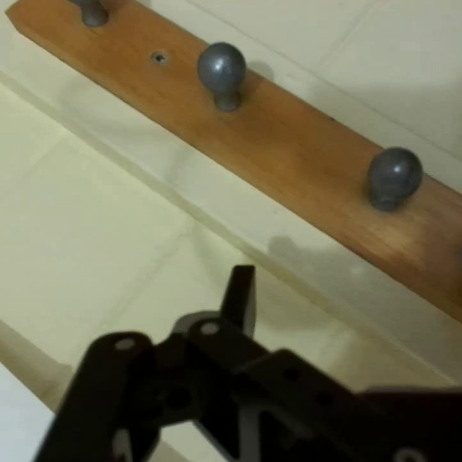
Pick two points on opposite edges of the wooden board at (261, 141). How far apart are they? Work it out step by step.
True span ≈ 4.4 cm
Edge pixels: (239, 177), (291, 95)
Span in pixels = √((291 − 239)² + (177 − 95)²) = 97 px
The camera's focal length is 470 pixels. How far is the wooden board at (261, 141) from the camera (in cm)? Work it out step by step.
Distance = focal length × true span ÷ span in pixels = 470 × 4.4 ÷ 97 = 21.3 cm
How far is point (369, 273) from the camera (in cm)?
19.5
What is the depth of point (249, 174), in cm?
20.6
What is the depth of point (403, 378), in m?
0.202
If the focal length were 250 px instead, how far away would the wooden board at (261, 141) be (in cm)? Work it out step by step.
Distance = focal length × true span ÷ span in pixels = 250 × 4.4 ÷ 97 = 11.3 cm
